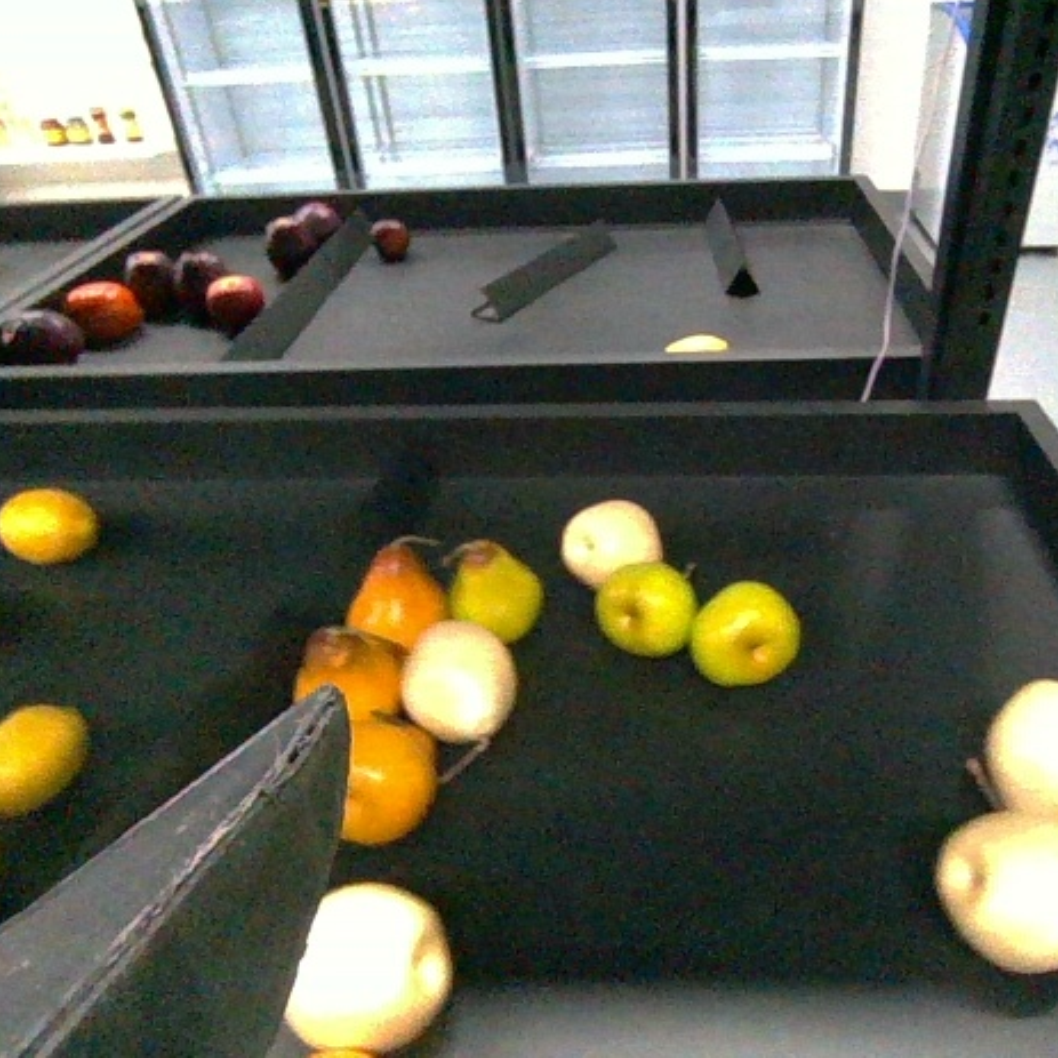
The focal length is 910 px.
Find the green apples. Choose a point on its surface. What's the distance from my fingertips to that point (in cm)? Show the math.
Where the fingertips would meet: at (718, 725), depth ≈ 10.0 cm
Green apples: at (647, 608), depth ≈ 67.2 cm
Ahead = object depth − fingertip depth = 67.2 − 10.0 = 57.2 cm
Right of the fingertips ≈ -0.7 cm
Down from the fingertips ≈ 4.2 cm
Straight-line distance = √(ahead² + right² + down²) = √(57.2² + (-0.7)² + 4.2²) = 57.4 cm
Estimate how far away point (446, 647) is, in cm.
61.4
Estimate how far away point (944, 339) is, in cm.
87.3
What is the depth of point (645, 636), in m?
0.673
